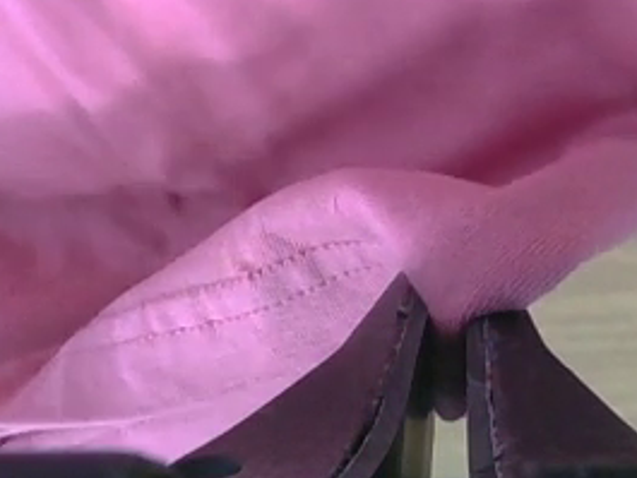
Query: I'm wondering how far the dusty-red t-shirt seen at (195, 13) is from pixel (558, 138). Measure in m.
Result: 0.076 meters
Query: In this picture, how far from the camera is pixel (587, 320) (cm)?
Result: 24.3 centimeters
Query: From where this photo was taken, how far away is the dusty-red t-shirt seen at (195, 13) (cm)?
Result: 19.2 centimeters
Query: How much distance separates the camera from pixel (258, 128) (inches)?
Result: 8.2 inches
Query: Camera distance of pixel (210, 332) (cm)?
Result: 19.4 centimeters
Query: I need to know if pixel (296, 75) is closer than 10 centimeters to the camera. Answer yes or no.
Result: no
